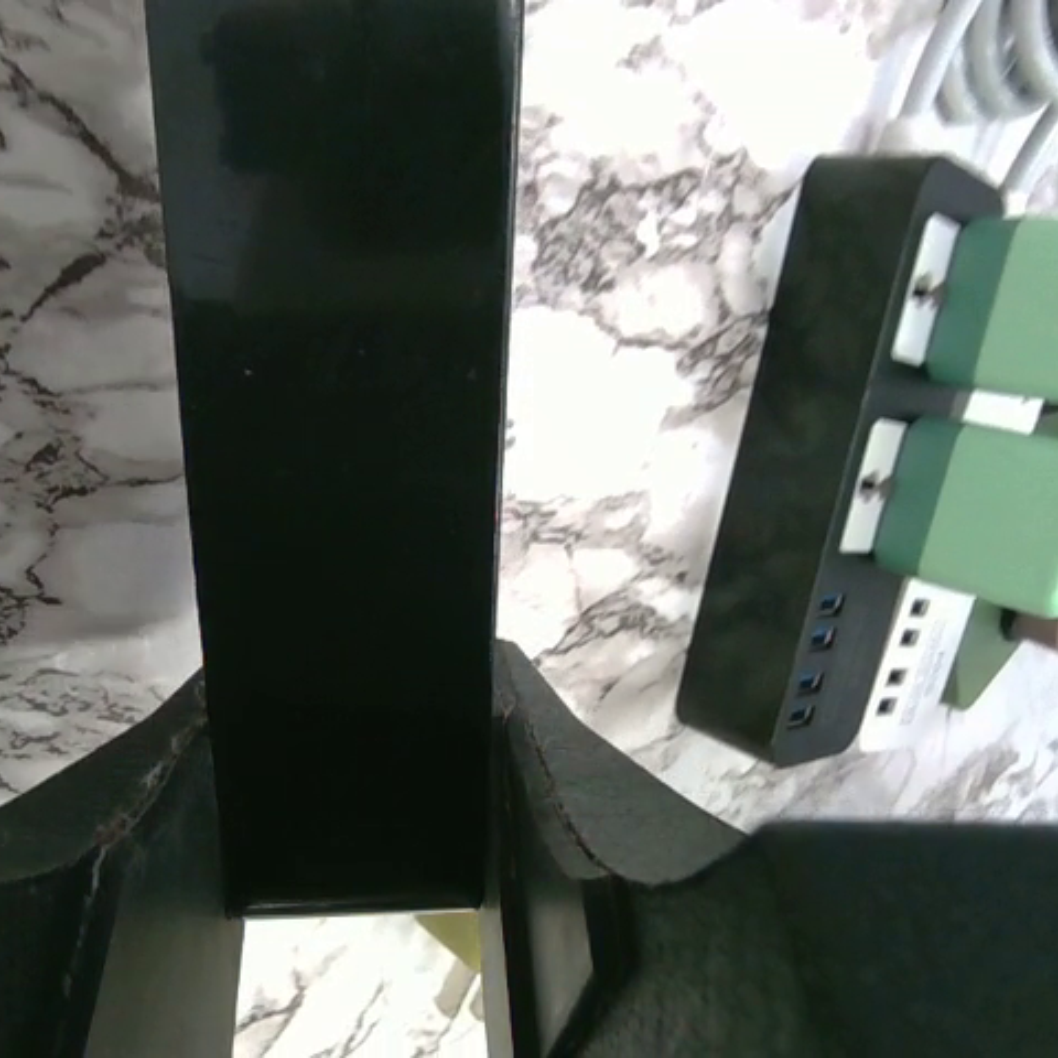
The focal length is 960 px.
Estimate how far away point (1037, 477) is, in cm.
22.0
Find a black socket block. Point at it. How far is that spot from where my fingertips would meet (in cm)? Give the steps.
Where the fingertips would meet: at (372, 661), depth ≈ 14.9 cm
Black socket block: at (821, 463), depth ≈ 23.7 cm
Ahead = object depth − fingertip depth = 23.7 − 14.9 = 8.8 cm
Right of the fingertips ≈ 10.7 cm
Down from the fingertips ≈ -3.8 cm
Total distance = √(ahead² + right² + down²) = √(8.8² + 10.7² + (-3.8)²) = 14.4 cm
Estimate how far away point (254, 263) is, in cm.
8.3
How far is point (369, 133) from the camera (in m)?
0.080
